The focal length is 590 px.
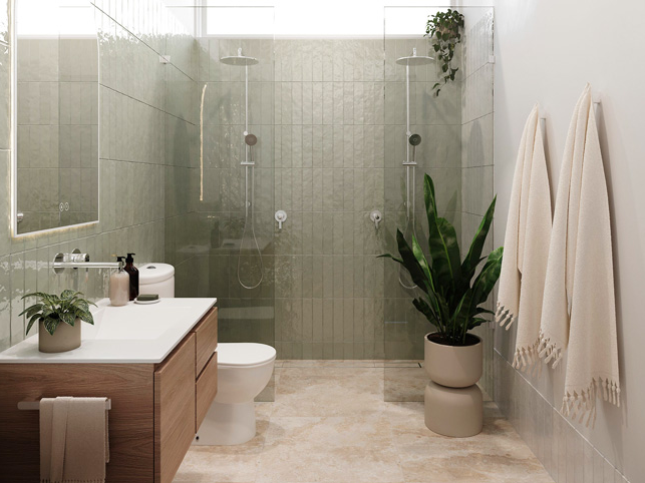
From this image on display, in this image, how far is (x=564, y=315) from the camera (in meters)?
2.22

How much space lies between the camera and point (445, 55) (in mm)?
3504

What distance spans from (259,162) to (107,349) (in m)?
1.88

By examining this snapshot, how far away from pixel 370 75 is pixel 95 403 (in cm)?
337

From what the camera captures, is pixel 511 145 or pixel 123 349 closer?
pixel 123 349

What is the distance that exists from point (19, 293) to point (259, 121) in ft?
6.02

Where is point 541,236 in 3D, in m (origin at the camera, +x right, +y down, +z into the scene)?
(0.95, -0.02, 2.57)

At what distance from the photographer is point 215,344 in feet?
8.33

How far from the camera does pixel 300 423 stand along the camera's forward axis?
3.26 meters

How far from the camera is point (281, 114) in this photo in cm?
439

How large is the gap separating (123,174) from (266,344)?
1291 millimetres

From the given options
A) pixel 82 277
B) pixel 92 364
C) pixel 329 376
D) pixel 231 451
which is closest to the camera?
pixel 92 364

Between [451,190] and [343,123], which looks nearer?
[451,190]

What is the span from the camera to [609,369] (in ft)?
6.66

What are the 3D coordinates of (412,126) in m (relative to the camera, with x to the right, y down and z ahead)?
(0.54, -0.69, 3.55)

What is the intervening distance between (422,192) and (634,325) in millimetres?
1761

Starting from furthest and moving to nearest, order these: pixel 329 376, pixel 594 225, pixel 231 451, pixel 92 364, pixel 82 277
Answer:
pixel 329 376
pixel 231 451
pixel 82 277
pixel 594 225
pixel 92 364

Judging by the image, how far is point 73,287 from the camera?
235 centimetres

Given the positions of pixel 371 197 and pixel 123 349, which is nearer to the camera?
pixel 123 349

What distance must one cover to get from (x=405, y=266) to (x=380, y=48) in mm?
1864

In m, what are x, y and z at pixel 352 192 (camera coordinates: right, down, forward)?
(0.22, -0.36, 4.41)

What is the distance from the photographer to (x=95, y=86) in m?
2.52

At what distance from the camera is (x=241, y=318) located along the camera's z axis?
352cm
